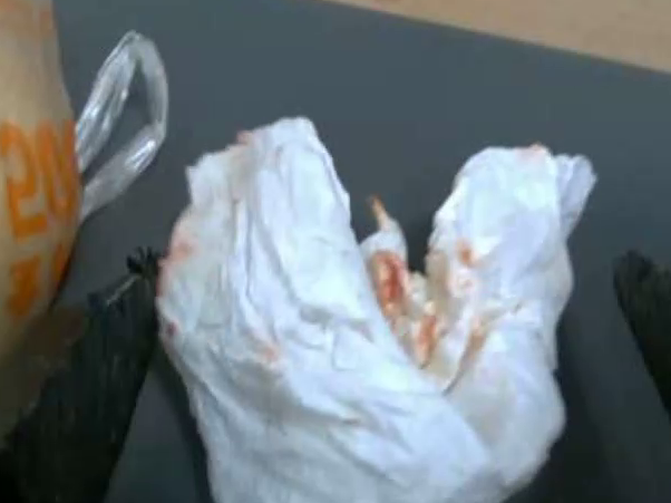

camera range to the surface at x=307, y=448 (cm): 7.9
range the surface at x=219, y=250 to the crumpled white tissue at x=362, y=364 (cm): 2.8
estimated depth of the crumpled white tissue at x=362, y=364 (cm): 7.8
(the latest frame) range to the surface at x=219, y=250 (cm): 8.9
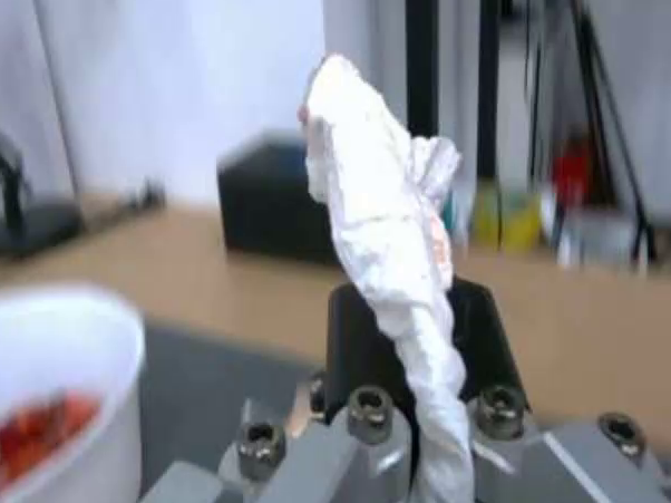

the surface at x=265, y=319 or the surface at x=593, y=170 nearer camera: surface at x=265, y=319
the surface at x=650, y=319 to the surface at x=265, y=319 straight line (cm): 42.1
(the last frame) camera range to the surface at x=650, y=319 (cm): 56.2
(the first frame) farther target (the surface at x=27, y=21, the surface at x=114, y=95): surface at x=114, y=95
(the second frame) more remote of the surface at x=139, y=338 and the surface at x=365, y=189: surface at x=139, y=338
